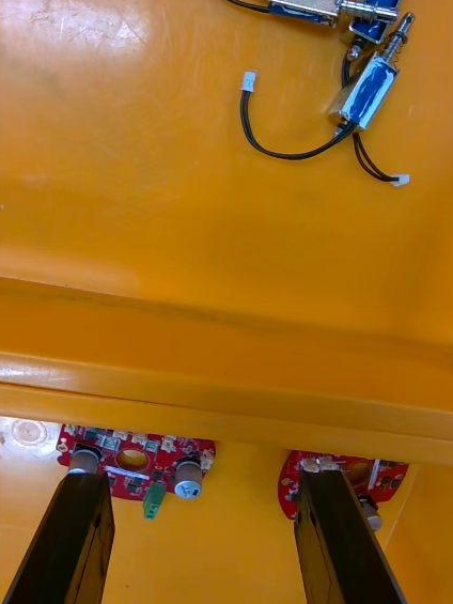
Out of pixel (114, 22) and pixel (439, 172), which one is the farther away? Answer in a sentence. Between pixel (439, 172) and pixel (114, 22), the one that lies farther from the camera is pixel (439, 172).
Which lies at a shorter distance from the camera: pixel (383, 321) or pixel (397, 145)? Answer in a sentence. Of pixel (383, 321) and pixel (397, 145), the one in front from the camera's view is pixel (397, 145).
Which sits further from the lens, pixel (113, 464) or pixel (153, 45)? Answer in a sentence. As for pixel (153, 45) and pixel (113, 464), the farther away is pixel (113, 464).
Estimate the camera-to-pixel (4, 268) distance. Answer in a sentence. Looking through the camera, pixel (4, 268) is about 215 mm away.
